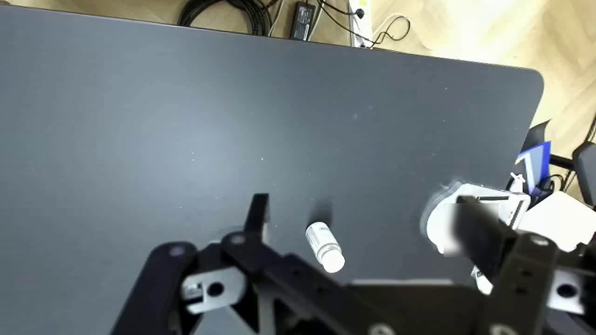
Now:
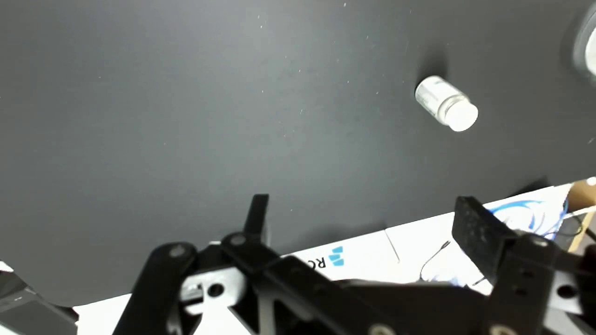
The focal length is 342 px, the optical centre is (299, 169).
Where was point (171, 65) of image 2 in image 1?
[105, 172]
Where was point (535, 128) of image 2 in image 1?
[393, 273]
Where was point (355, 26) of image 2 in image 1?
[267, 175]
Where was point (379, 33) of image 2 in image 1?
[284, 184]
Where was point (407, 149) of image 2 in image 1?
hidden
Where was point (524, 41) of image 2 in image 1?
[387, 210]
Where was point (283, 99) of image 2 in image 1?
[197, 216]
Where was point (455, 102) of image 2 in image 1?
[330, 249]
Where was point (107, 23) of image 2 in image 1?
[59, 131]
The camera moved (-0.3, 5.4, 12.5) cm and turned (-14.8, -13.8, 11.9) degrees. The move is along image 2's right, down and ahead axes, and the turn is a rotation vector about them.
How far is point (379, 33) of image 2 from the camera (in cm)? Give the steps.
In image 1: (284, 184)
Lens distortion: small
With the camera's turn undone = (284, 184) rotated by (14.8, 13.8, -11.9) degrees = (362, 88)
Shift in y = 88 − 33 = 55 px
Pixels from centre = 88 − 169 = -81 px
Depth = (focal length × move down − pixels from centre × move ahead) ÷ shift = (342 × 5.4 − (-81) × 12.5) ÷ 55 = (1846.8 − (-1012.5)) ÷ 55 = 2859.3 ÷ 55 = 52.0 cm
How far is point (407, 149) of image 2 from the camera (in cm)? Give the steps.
In image 1: hidden, so can't triangulate
Estimated depth ≈ 65.1 cm
